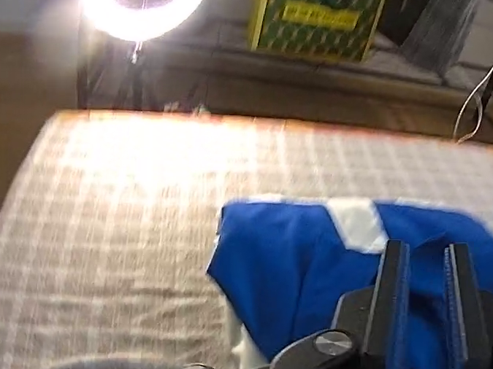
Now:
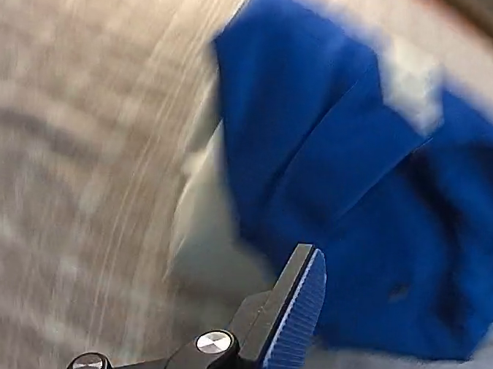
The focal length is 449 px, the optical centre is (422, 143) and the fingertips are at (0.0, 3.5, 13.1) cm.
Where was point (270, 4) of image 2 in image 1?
[235, 220]
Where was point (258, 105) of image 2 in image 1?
[258, 295]
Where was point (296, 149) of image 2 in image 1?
[295, 313]
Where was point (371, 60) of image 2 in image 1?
[324, 218]
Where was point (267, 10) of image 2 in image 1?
[235, 227]
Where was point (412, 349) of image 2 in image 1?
out of view
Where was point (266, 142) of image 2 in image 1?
[274, 318]
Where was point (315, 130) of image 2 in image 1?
[303, 293]
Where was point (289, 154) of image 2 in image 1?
[292, 320]
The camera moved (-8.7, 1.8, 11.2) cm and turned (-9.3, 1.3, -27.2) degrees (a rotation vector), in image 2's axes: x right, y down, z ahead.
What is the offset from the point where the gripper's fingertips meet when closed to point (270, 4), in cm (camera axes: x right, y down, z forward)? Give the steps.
Same point in image 1: (235, 220)
Lens distortion: too large to triangulate
Depth by eye ~ 29.7 cm
Right of the camera ~ -10.9 cm
Down from the camera ~ -9.9 cm
Offset = (right, down, depth) - fingertips = (-10.9, -9.9, 29.7) - (0.0, 3.5, 13.1) = (-10.9, -13.4, 16.6) cm
Between the fingers? no
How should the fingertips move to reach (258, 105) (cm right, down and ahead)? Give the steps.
Same point in image 1: (258, 295)
Lens distortion: too large to triangulate
Depth by eye ~ 26.3 cm
Right of the camera ~ -10.1 cm
Down from the camera ~ -2.3 cm
Offset = (right, down, depth) - fingertips = (-10.1, -2.3, 26.3) - (0.0, 3.5, 13.1) = (-10.1, -5.8, 13.2) cm
Between the fingers? no
